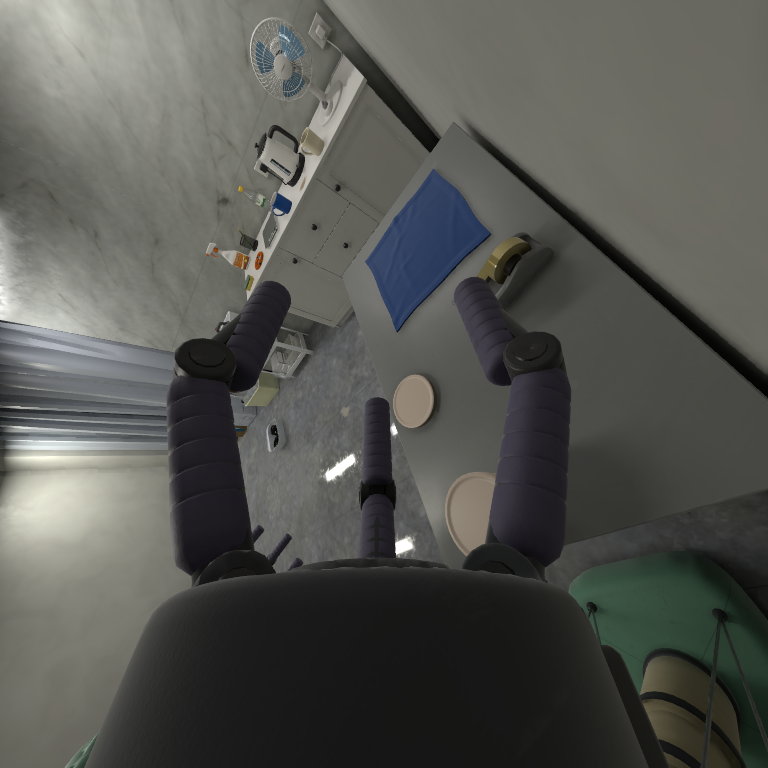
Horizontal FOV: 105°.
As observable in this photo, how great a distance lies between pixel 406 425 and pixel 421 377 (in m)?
0.102

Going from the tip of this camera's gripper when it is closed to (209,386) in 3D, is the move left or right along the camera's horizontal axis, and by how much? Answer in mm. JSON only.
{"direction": "left", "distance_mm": 38}

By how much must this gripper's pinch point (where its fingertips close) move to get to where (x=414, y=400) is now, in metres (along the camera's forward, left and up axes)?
(0.460, -0.066, -0.049)

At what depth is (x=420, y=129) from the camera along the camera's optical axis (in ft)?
6.223

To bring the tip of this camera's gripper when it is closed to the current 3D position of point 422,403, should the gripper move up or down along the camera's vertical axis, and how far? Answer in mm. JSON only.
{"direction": "down", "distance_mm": 53}

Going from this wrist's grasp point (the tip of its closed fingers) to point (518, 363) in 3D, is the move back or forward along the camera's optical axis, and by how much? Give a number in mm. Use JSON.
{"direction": "back", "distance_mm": 54}

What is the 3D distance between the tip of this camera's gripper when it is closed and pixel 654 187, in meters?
0.242

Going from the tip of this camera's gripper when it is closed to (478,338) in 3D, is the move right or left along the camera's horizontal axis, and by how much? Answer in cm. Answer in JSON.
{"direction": "right", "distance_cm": 3.4}

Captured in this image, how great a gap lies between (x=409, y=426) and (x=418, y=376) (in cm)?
10.2

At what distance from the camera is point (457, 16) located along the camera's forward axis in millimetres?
265

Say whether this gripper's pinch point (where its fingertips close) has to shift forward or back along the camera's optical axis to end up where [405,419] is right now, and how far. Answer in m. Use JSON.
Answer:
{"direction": "forward", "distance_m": 0.470}

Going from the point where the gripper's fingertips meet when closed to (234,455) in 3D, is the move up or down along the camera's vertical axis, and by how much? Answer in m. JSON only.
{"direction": "down", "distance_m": 0.032}

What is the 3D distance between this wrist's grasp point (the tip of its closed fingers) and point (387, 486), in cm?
6.2

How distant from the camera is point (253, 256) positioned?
212.3 centimetres

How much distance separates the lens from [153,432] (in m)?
3.767

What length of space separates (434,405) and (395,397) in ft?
0.337

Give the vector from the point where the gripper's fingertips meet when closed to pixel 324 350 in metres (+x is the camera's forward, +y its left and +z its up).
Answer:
(2.630, 0.556, 0.300)

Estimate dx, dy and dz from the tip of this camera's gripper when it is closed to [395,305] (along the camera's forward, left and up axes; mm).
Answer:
(556, -31, 168)

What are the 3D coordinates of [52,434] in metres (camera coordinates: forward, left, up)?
(3.385, 3.828, -0.583)

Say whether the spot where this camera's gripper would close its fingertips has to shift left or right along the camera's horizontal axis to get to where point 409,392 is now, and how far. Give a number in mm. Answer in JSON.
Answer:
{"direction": "right", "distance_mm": 57}
